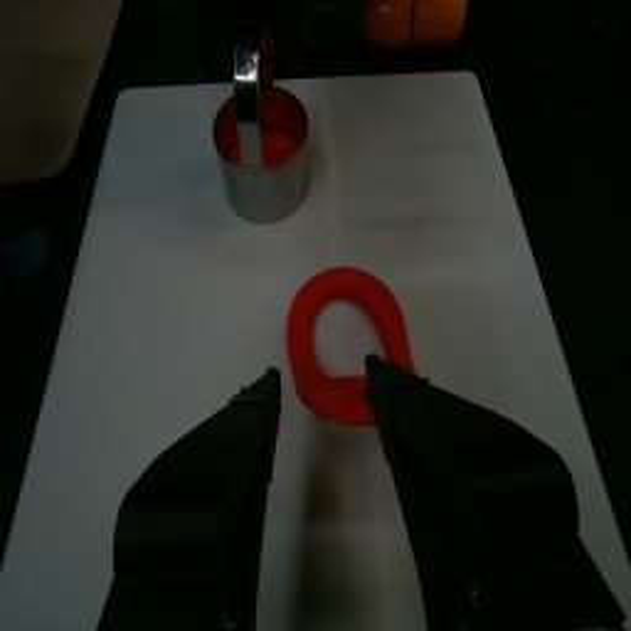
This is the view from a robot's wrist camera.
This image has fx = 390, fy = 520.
The range offset of the spot at (80,94) beyond the spot at (262,45) is 0.085 meters.
Taking depth into account, the spot at (378,75) and the spot at (262,45) are 0.117 meters apart.
Going straight from the spot at (277,260) to the spot at (262,43) covers 0.079 meters.
